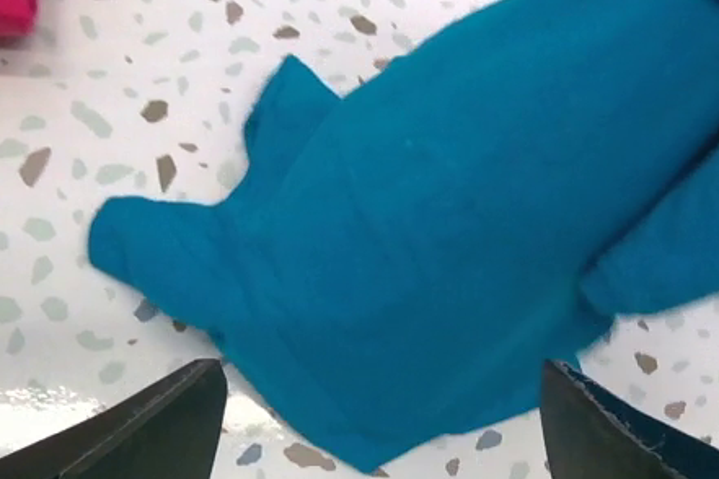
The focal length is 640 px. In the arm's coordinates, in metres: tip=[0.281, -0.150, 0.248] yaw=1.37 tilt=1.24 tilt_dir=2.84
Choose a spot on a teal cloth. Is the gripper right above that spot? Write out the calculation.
Teal cloth: pixel (439, 230)
Spot straight below the gripper: (275, 463)
Offset right in the image ≈ 0.058 m
Offset up in the image ≈ 0.097 m
Image right, in the arm's axes = (cos(yaw), sin(yaw)) = (cos(1.37), sin(1.37)) = (0.199, 0.980)
Image up, in the arm's axes = (-sin(yaw), cos(yaw)) = (-0.980, 0.199)
Move = offset right * image right + offset up * image up = 0.058 * (0.199, 0.980) + 0.097 * (-0.980, 0.199) = (-0.084, 0.076) m
Goal = tip + move = (0.281, -0.150) + (-0.084, 0.076) = (0.197, -0.074) m
Distance to move = sqrt((-0.084)^2 + 0.076^2) = 0.113 m
Lined up (within 0.02 m)? 0.113 >= 0.02, so no
